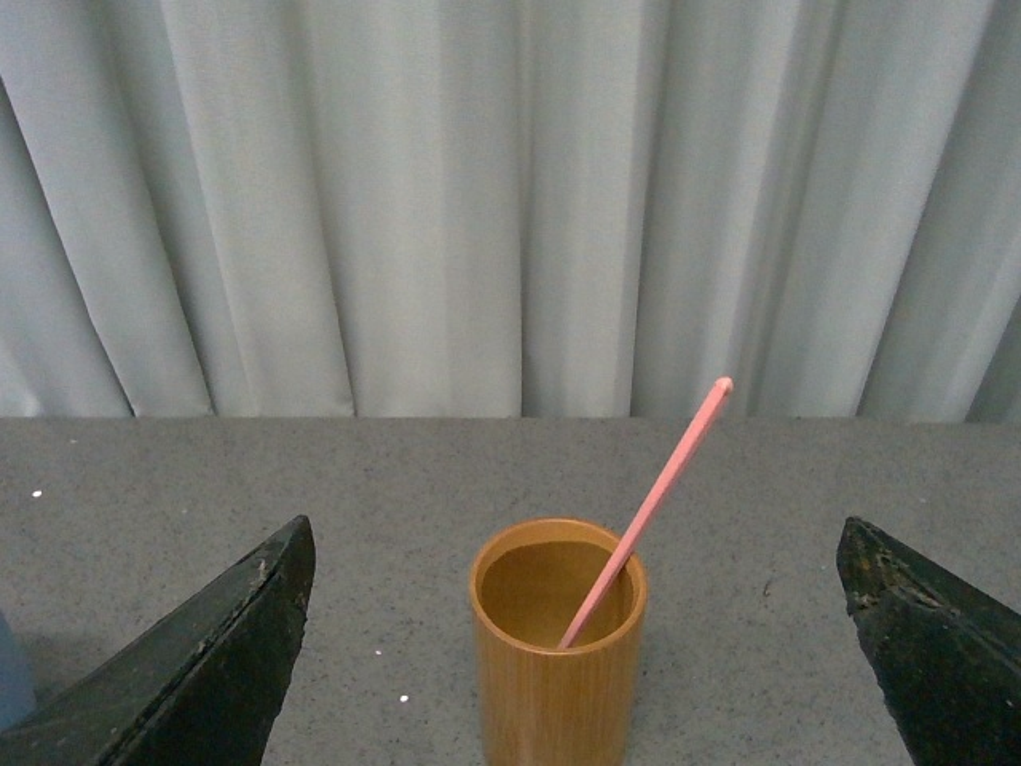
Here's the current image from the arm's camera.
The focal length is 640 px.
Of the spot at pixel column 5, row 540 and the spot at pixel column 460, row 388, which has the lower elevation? the spot at pixel column 5, row 540
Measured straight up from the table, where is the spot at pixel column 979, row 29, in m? 0.339 m
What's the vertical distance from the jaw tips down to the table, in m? 0.282 m
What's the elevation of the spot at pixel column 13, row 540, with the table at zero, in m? 0.000 m
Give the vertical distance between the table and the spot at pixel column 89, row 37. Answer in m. 0.334 m
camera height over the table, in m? 0.353 m
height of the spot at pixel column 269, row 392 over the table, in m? 0.029 m
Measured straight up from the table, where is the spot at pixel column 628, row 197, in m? 0.217 m
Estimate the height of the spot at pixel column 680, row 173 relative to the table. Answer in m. 0.226 m
